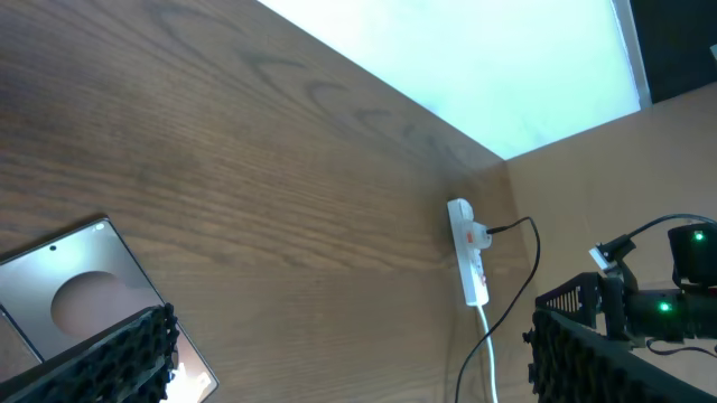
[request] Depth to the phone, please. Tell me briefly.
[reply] Close to 0.250 meters.
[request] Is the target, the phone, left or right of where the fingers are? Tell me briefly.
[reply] Left, as far as I can tell.
